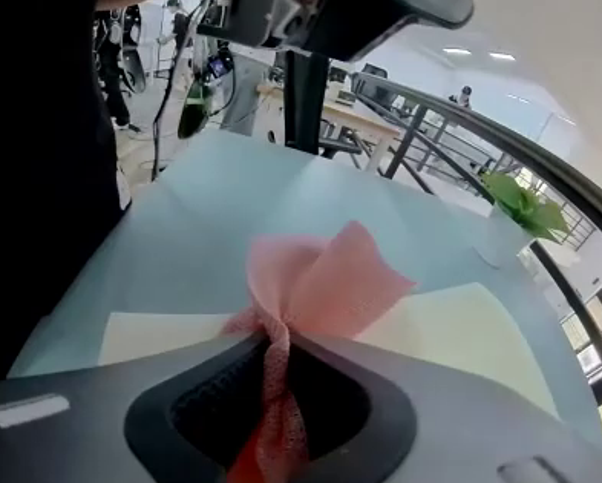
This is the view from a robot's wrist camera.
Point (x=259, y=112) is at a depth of 1.06 meters.
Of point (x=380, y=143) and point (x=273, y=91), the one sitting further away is point (x=380, y=143).
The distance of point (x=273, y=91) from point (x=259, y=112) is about 0.13 meters.
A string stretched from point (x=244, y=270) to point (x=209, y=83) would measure 1.11 meters.
